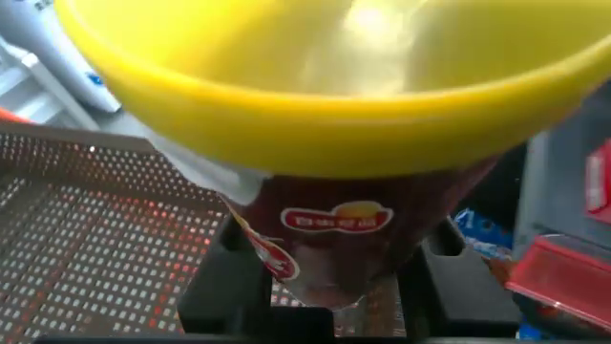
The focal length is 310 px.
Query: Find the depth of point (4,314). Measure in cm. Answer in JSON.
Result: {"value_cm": 29.8}
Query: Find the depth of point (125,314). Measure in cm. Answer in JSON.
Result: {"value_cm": 29.2}
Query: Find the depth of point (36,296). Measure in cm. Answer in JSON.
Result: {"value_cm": 30.5}
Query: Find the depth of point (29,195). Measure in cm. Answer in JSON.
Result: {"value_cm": 37.3}
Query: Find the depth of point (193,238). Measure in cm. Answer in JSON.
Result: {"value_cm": 32.8}
